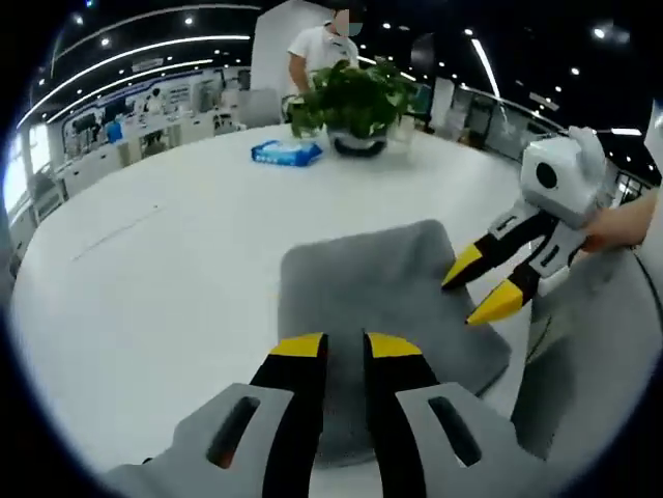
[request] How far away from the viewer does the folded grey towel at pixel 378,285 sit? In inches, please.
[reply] The depth is 7.0 inches.
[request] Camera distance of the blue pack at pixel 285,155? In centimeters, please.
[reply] Roughly 50.0 centimeters from the viewpoint.
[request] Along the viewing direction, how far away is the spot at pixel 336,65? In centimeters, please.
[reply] That's 46.4 centimeters.
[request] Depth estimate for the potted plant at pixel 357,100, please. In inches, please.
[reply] The depth is 18.9 inches.
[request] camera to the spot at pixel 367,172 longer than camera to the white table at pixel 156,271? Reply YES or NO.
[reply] YES.
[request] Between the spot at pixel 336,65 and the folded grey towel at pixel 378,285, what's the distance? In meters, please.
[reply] I'd say 0.596 meters.
